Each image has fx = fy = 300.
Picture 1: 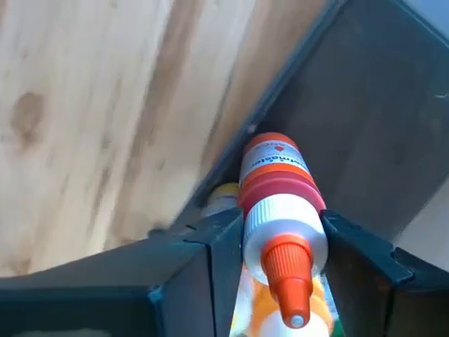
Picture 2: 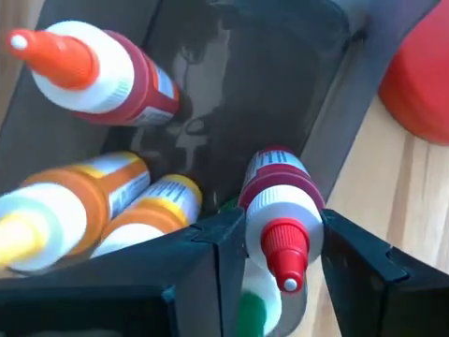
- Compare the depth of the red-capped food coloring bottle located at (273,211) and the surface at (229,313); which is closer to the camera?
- the surface at (229,313)
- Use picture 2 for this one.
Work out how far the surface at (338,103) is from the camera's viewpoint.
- 19.7 centimetres
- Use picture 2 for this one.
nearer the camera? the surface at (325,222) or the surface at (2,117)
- the surface at (325,222)
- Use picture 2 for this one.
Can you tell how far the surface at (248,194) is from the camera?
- 11.1 centimetres
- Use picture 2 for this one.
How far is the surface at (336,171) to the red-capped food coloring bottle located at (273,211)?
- 12.5 centimetres
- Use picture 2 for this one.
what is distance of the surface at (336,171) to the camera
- 20.2 centimetres
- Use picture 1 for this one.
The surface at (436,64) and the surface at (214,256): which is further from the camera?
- the surface at (436,64)
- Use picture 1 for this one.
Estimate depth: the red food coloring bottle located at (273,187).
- 10.6 centimetres
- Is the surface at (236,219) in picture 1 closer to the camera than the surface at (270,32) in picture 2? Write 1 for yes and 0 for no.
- 1
